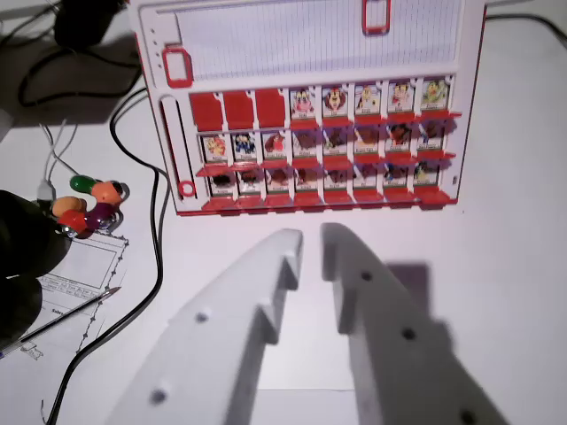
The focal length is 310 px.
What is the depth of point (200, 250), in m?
0.337
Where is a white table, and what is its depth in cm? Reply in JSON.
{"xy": [513, 266], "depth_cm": 30.2}
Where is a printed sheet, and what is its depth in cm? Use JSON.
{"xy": [79, 269], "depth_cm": 34.0}
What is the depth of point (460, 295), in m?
0.295
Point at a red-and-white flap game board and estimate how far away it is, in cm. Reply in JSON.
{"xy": [168, 142], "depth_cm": 31.5}
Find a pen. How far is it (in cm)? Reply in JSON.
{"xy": [62, 314], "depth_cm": 32.2}
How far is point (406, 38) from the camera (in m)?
0.272
